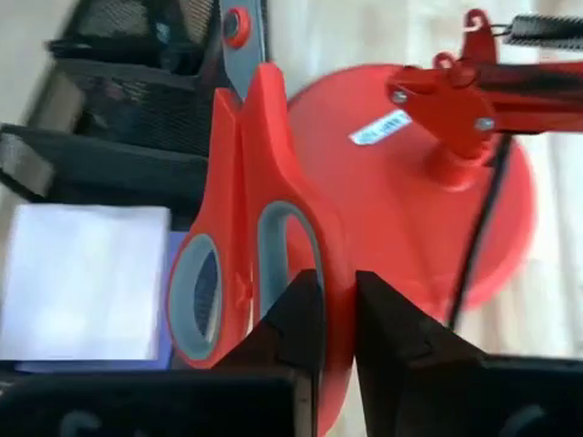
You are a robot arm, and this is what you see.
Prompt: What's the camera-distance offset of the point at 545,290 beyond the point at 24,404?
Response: 6.6 inches

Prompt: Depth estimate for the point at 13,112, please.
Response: 9.6 inches

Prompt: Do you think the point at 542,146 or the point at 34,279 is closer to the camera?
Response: the point at 34,279

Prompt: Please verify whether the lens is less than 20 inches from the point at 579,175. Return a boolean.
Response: true

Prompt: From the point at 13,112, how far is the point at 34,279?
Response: 4.7 inches

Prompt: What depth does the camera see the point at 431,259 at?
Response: 7.2 inches

